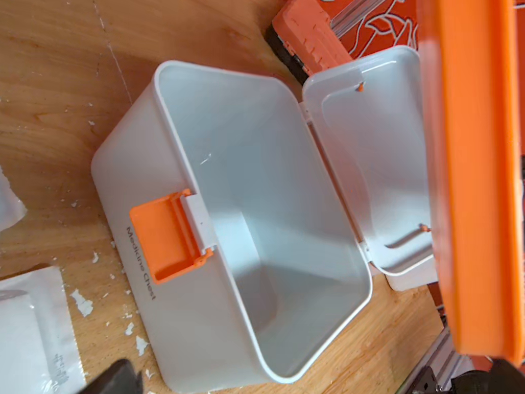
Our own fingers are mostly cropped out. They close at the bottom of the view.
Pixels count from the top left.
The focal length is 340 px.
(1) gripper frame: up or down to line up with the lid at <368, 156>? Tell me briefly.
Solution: It's down.
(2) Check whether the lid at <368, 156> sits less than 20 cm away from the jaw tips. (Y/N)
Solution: N
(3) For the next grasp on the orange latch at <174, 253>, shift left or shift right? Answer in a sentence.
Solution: Horizontally, the orange latch at <174, 253> is offset from the gripper to the left.
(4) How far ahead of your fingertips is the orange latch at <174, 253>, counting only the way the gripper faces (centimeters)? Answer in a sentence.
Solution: The along-axis distance from the fingertips to the orange latch at <174, 253> works out to 10.5 cm.
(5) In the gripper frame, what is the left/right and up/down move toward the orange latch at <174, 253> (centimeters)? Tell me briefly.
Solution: Shift 8.5 cm to the left and 4.2 cm down.
